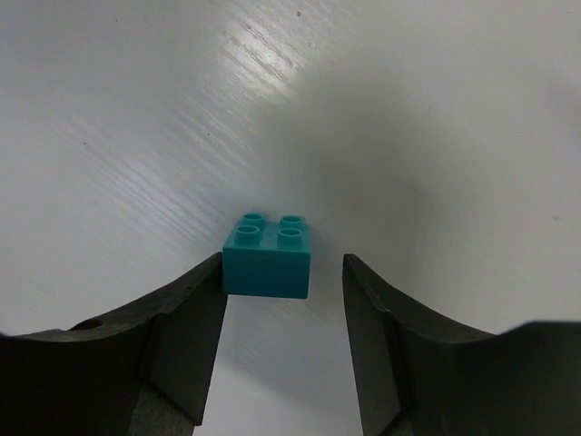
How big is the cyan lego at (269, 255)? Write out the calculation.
True span: about 3.0 cm
Endpoints: (222, 252), (309, 258)
Span in pixels = sqrt((309 - 222)^2 + (258 - 252)^2) = 87 px
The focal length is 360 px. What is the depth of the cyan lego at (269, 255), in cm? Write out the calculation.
Distance from the camera = focal length * true span / span in pixels = 360 * 3.0 / 87 = 12.4 cm
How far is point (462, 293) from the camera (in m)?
0.162
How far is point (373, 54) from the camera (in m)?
0.133
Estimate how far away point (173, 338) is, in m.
0.083
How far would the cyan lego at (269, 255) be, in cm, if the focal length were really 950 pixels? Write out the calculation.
Distance from the camera = focal length * true span / span in pixels = 950 * 3.0 / 87 = 32.8 cm
